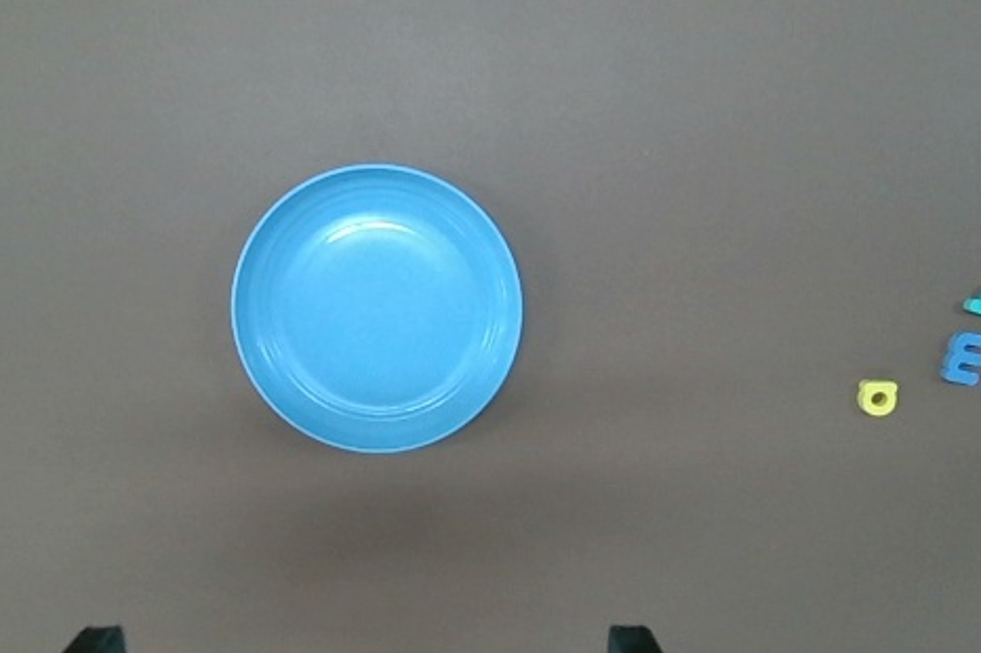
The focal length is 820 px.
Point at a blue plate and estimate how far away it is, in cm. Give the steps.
Pixel: (375, 285)
Endpoints: (232, 308), (521, 308)
Apparent size = 521 - 232 = 289 px
Physical size ≈ 19.6 cm
Depth = focal length * physical size / apparent size = 820 * 19.6 / 289 = 55.6 cm
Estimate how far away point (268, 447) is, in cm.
59.3
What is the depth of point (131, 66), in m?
0.552
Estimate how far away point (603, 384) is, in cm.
58.5
